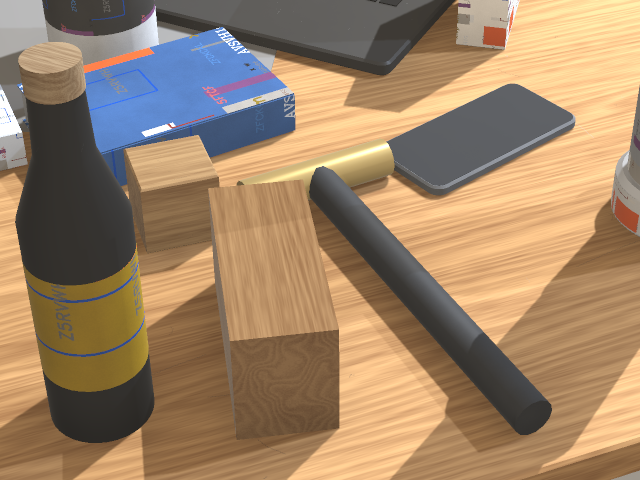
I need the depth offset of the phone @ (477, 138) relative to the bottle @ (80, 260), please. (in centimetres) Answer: ~30.6 centimetres
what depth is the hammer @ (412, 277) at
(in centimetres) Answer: ~83.6 centimetres
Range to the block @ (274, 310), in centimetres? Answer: ~73.6 centimetres
